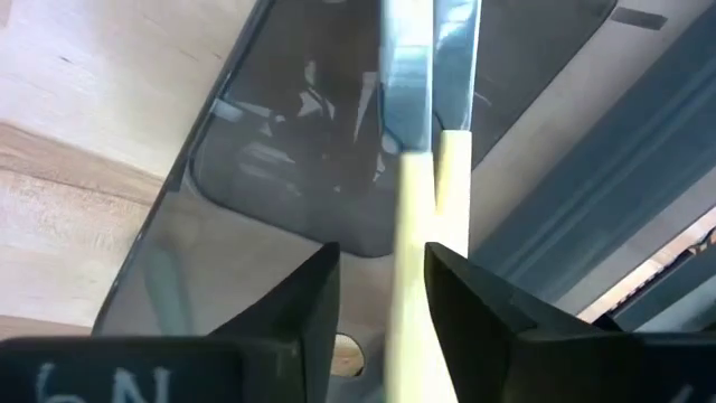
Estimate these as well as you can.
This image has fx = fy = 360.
### How far off is the yellow handle near column 413, row 258 from whoever took this picture? Measure in inches.
4.9 inches

### For my depth test, please say which of point column 618, row 178 and point column 300, row 130 is the farther object.
point column 618, row 178

### Where along the depth axis is the grey bin near column 280, row 123, counting from the camera? Measure in inches.
6.0 inches

### At what distance from the camera does point column 622, row 55 appear? Measure in inches.
6.8 inches

### Which one is deeper in the image, point column 129, row 88 or point column 341, row 124?
point column 341, row 124

### How far is point column 544, row 293 from where the picture was taken? Measure in inches.
10.1 inches

### For this image, determine the depth of point column 476, row 108. Measure in inches.
6.7 inches

